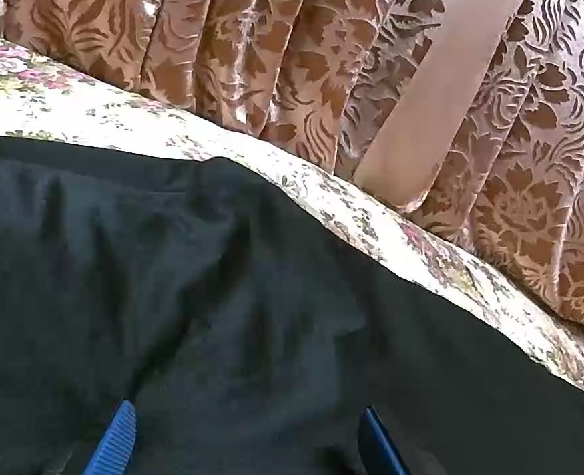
1. Determine the distance from the surface at (x=519, y=274) to the surface at (x=199, y=75). (Unit: centimetres) No need to be exact.
69 cm.
2. At what distance from the camera does the surface at (x=169, y=88) appear (centimetres)? No need to be exact.
51 cm.
3. For this image, determine the depth of the surface at (x=368, y=100). (Unit: centimetres) No need to be exact.
59 cm.
4. distance camera the surface at (x=198, y=428)
(Unit: centimetres) No need to be exact.
11 cm.
5. Please tell me the depth of the surface at (x=519, y=274) as seen from the camera. (Unit: centimetres) No need to be exact.
74 cm.
6. camera to the surface at (x=199, y=75) distance pls
(Unit: centimetres) No need to be exact.
52 cm.
7. quick q: the surface at (x=239, y=9) farther from cam than the surface at (x=398, y=117)? Return a boolean.
False
8. How far are the surface at (x=239, y=9) and the surface at (x=198, y=428) from each other (centimetres)? No need to be exact.
49 cm.
